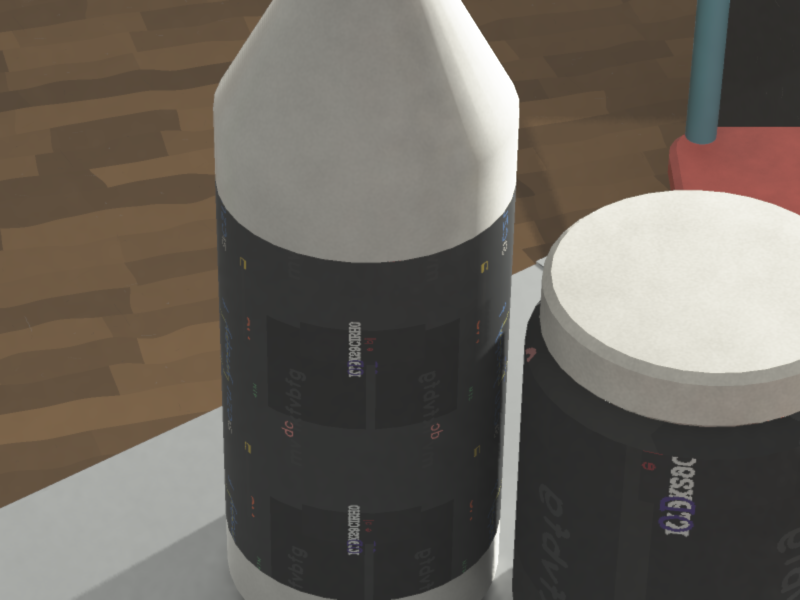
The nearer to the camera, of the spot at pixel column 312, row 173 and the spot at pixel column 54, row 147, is the spot at pixel column 312, row 173.
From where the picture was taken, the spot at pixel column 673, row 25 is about 350 centimeters away.
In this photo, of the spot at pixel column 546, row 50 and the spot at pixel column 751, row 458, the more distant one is the spot at pixel column 546, row 50.
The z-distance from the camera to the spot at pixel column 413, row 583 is 66 centimeters.
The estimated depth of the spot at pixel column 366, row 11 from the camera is 59 centimeters.
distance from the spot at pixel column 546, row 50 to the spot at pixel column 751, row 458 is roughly 287 centimeters
